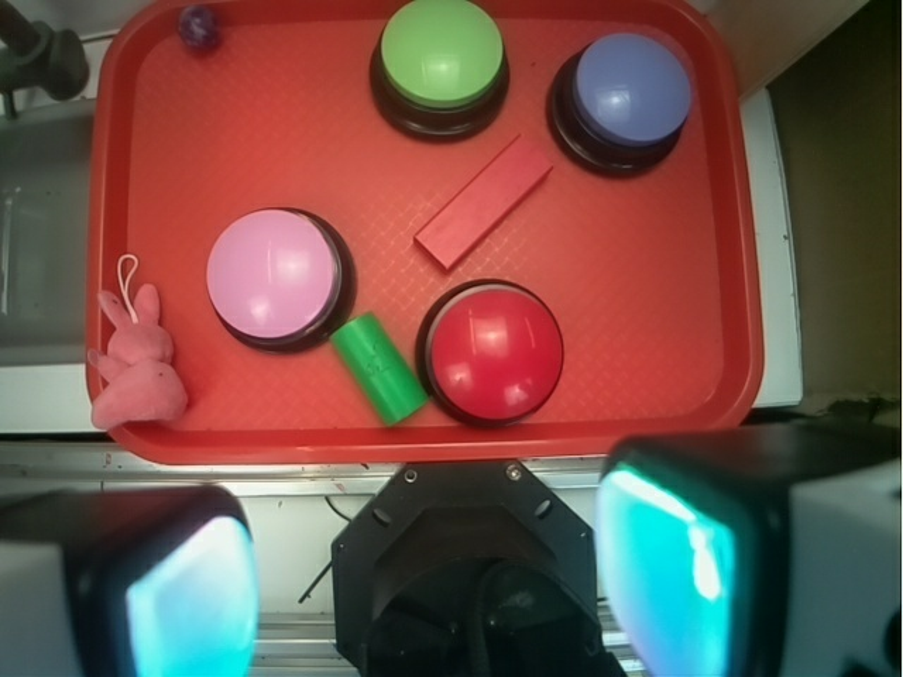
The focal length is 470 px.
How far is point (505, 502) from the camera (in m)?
0.27
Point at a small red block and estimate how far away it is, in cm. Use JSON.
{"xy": [483, 200], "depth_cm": 27.5}
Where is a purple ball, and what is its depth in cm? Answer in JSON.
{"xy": [198, 24], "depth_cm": 28.0}
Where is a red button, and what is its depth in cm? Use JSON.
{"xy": [494, 351], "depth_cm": 25.0}
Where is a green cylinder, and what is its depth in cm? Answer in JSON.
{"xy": [378, 367], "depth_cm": 26.0}
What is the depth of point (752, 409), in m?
0.29
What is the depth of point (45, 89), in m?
0.28
